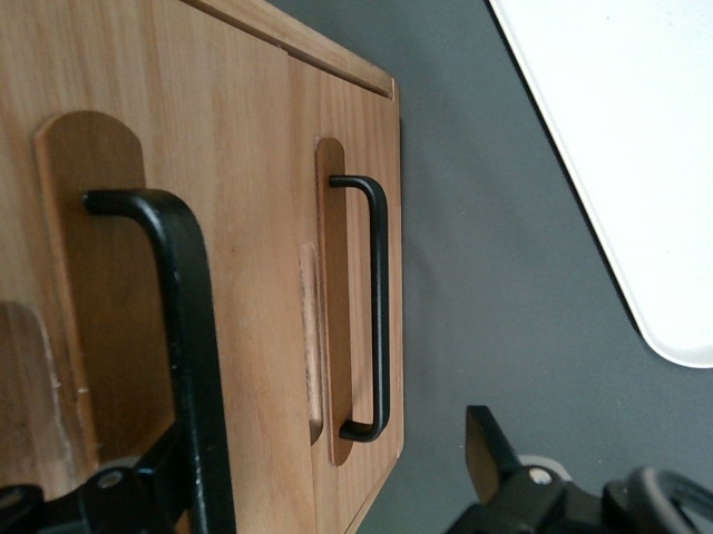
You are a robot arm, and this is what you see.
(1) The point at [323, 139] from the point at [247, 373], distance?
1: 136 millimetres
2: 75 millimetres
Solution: 1
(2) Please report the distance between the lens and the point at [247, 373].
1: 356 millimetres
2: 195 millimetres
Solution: 2
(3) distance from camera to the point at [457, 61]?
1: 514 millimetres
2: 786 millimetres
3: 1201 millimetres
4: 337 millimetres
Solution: 4
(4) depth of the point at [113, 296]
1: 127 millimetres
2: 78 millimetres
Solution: 1
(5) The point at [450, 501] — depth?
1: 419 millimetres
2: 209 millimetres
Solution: 1
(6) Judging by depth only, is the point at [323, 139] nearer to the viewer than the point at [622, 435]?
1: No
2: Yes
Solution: 2
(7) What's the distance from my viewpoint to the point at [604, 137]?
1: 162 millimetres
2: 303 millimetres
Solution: 2
